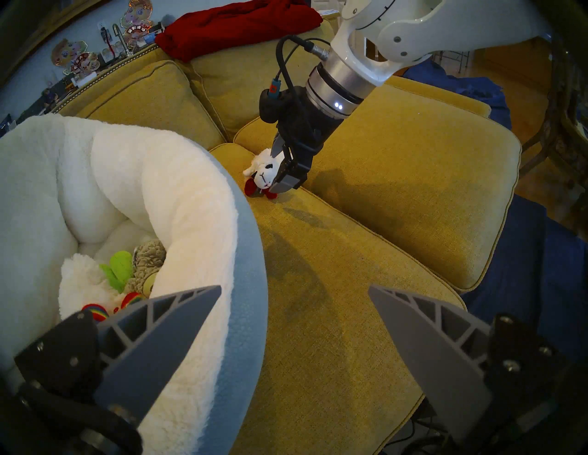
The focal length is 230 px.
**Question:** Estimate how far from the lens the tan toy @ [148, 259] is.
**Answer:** About 23.5 centimetres.

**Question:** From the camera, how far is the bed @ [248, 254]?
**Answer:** About 18.0 centimetres.

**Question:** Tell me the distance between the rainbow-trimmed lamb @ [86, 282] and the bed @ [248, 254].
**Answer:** About 16.5 centimetres.

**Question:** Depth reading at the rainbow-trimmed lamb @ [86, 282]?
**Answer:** About 18.0 centimetres.

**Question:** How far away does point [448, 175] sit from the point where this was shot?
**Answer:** About 42.9 centimetres.

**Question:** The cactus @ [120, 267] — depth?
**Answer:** About 24.9 centimetres.

